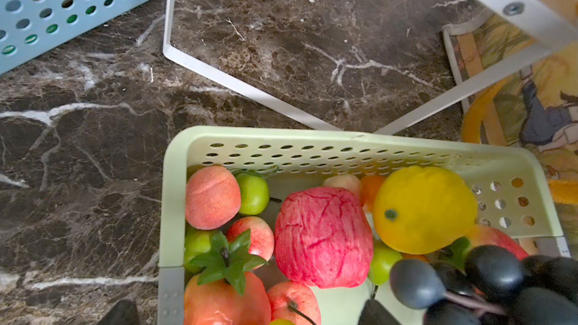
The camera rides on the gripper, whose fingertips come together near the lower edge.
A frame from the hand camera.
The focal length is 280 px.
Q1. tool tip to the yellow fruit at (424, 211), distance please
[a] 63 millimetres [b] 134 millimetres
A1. [b] 134 millimetres

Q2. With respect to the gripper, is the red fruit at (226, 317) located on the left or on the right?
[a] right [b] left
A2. [b] left

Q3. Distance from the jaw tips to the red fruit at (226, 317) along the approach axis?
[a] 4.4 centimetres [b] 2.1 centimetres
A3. [a] 4.4 centimetres

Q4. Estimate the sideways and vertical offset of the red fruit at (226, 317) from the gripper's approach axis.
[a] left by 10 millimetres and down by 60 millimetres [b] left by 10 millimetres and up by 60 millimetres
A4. [a] left by 10 millimetres and down by 60 millimetres

